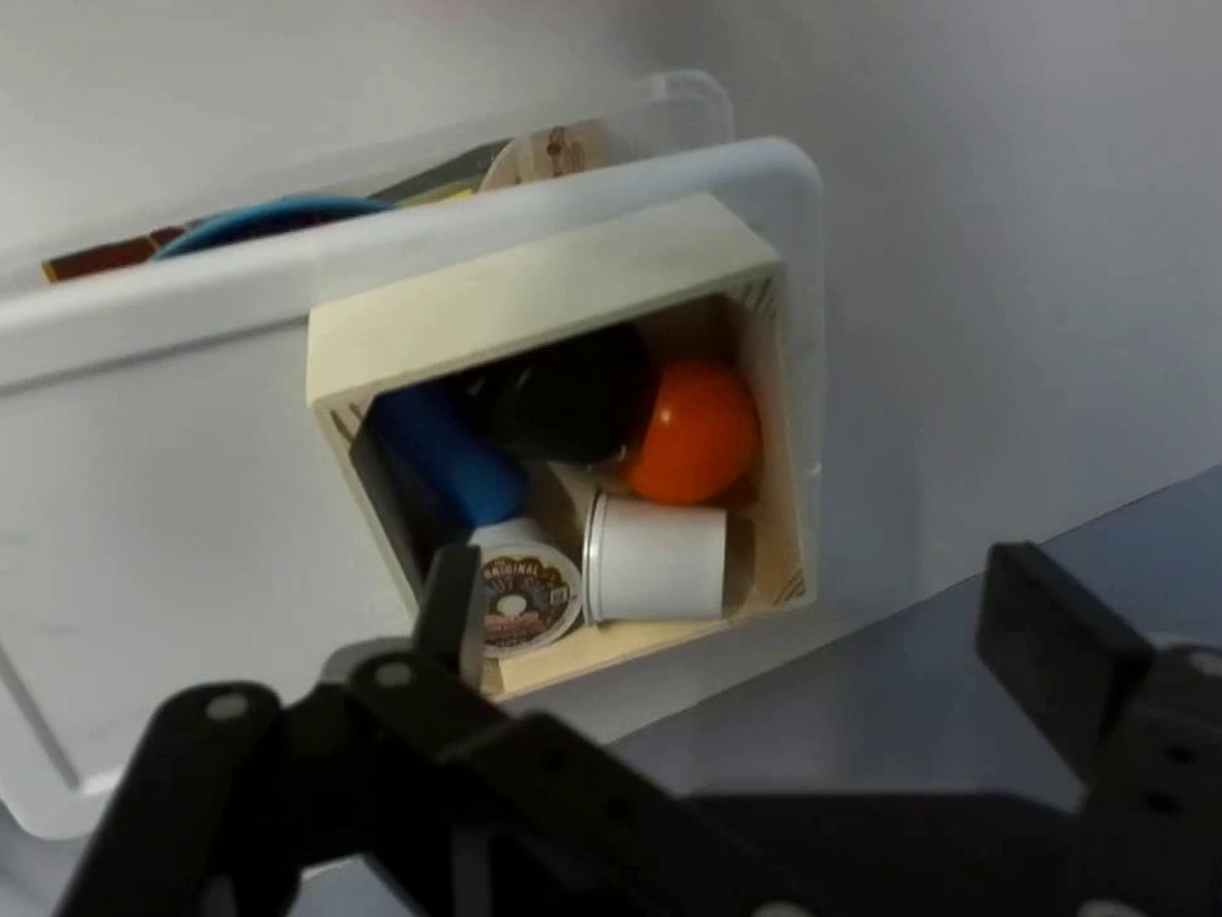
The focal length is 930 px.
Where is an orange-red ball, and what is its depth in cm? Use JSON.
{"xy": [690, 433], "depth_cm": 30.2}
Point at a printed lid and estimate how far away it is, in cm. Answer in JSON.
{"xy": [527, 599], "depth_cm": 31.3}
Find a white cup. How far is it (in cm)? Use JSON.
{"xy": [660, 559], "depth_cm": 30.5}
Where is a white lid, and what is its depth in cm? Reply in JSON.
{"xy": [126, 510], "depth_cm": 31.3}
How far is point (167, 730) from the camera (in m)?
0.103
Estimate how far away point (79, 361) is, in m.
0.285
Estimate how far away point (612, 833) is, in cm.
8.2
